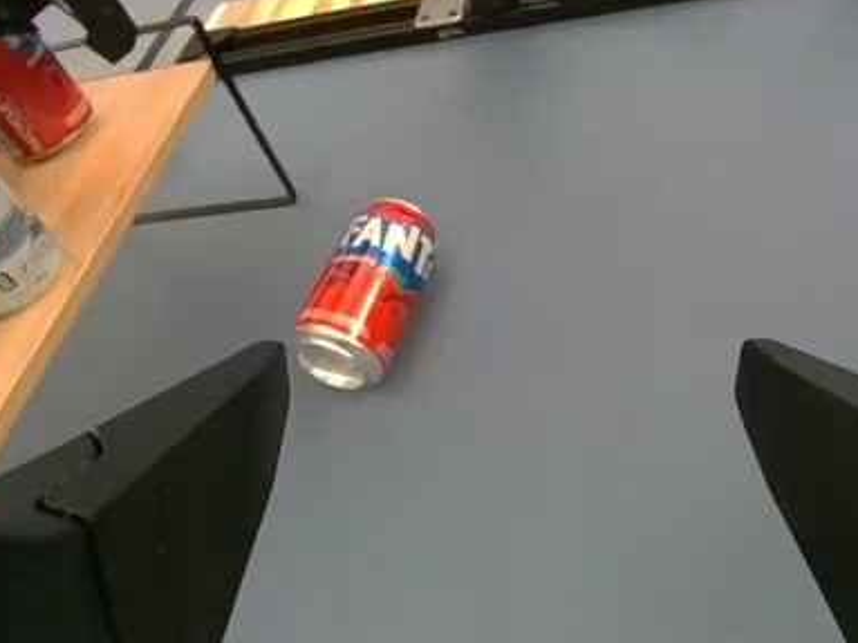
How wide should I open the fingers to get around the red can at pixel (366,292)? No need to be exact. 6 centimeters
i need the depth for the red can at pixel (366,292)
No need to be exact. 45 centimeters
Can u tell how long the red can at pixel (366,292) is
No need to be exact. 13 centimeters
